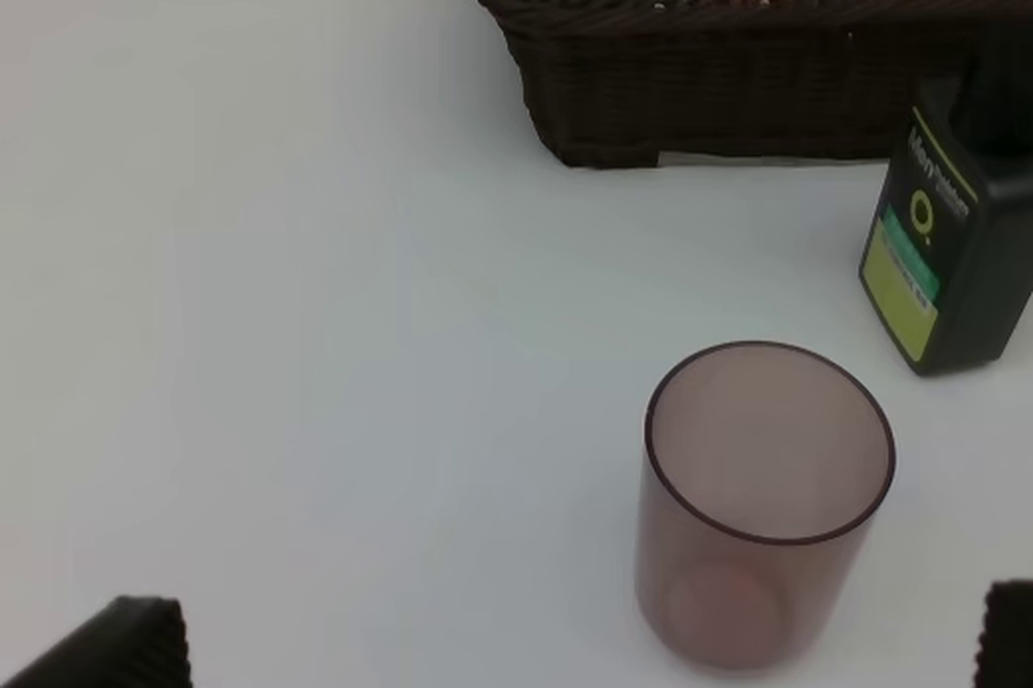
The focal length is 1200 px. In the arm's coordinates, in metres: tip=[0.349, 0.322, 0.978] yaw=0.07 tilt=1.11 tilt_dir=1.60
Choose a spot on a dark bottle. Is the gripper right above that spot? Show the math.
Dark bottle: pixel (978, 197)
Going straight down, the gripper lands: below the image
Error right in the image ~ 0.152 m
Error up in the image ~ 0.231 m
Image right, in the arm's axes = (cos(yaw), sin(yaw)) = (cos(0.07), sin(0.07)) = (0.998, 0.070)
Image up, in the arm's axes = (-sin(yaw), cos(yaw)) = (-0.070, 0.998)
Move = error right * image right + error up * image up = 0.152 * (0.998, 0.070) + 0.231 * (-0.070, 0.998) = (0.136, 0.241) m
Goal = tip + move = (0.349, 0.322) + (0.136, 0.241) = (0.485, 0.563) m
Distance to move = sqrt(0.136**2 + 0.241**2) = 0.277 m
Lined up (within 0.02 m)? 0.277 >= 0.02, so no
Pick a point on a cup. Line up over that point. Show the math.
Cup: pixel (770, 451)
Going straight down, the gripper lands: below the image
Error right in the image ~ 0.085 m
Error up in the image ~ 0.160 m
Image right, in the arm's axes = (cos(yaw), sin(yaw)) = (cos(0.07), sin(0.07)) = (0.998, 0.070)
Image up, in the arm's axes = (-sin(yaw), cos(yaw)) = (-0.070, 0.998)
Move = error right * image right + error up * image up = 0.085 * (0.998, 0.070) + 0.160 * (-0.070, 0.998) = (0.074, 0.166) m
Goal = tip + move = (0.349, 0.322) + (0.074, 0.166) = (0.423, 0.488) m
Distance to move = sqrt(0.074**2 + 0.166**2) = 0.182 m
Lined up before the move (within 0.02 m)? 0.182 >= 0.02, so no
